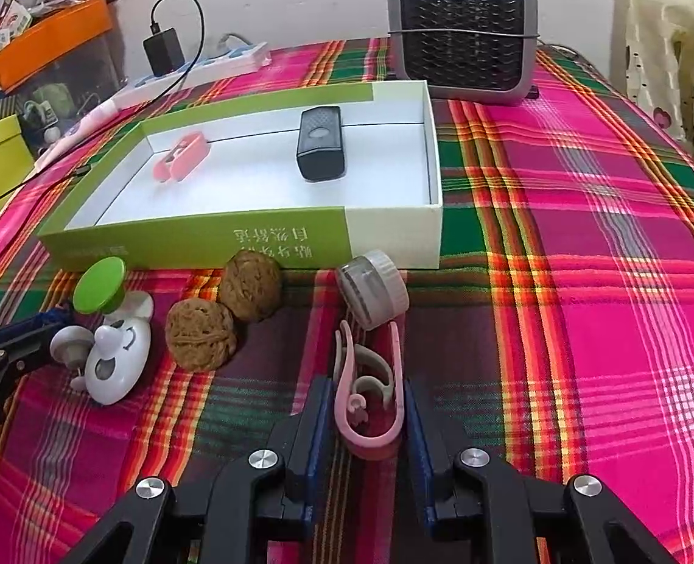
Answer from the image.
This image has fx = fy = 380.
The depth of the pink clip at pixel x=370, y=444 is 4.1 in.
The green-and-white box at pixel x=269, y=242 sits 6.3 in from the camera.
The spot at pixel x=278, y=337 appears at a camera distance of 6.0 in.
